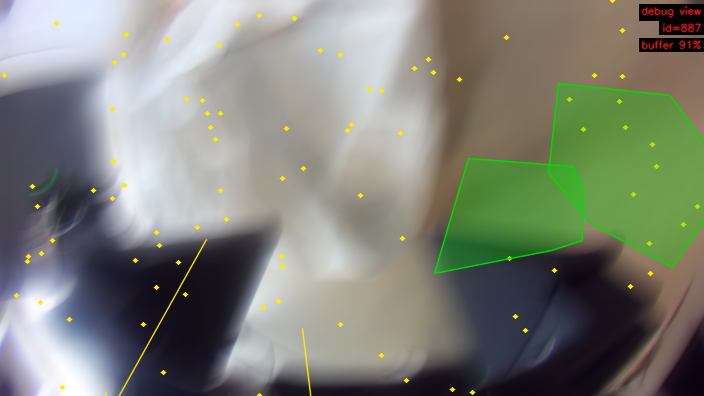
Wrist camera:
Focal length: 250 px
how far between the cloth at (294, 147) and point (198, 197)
Going straight from the cloth at (294, 147) to point (198, 197) covers 151 millimeters.

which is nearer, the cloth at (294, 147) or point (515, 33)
Of point (515, 33) and the cloth at (294, 147), the one nearer the lens is point (515, 33).

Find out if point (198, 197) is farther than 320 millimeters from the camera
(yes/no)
no

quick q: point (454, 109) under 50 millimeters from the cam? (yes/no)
no

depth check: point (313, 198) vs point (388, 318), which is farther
Of point (313, 198) and point (388, 318), the camera is farther from point (388, 318).

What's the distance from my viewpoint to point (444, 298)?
Seen from the camera, point (444, 298) lies at a depth of 148 millimeters.

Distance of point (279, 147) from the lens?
In camera coordinates, point (279, 147) has a depth of 162 millimeters.

